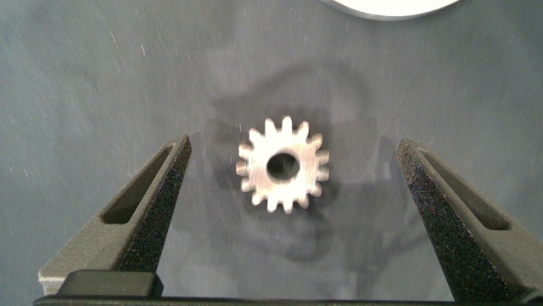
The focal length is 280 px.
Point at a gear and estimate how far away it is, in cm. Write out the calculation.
Pixel: (283, 171)
Opposite edges: (236, 165), (322, 165)
Size in the image = 322 - 236 = 86 px
Real size ≈ 3.9 cm
Distance = focal length · real size / size in the image = 280 · 3.9 / 86 = 12.7 cm
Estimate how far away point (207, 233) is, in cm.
15.3
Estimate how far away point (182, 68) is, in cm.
13.7
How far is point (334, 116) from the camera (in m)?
0.146
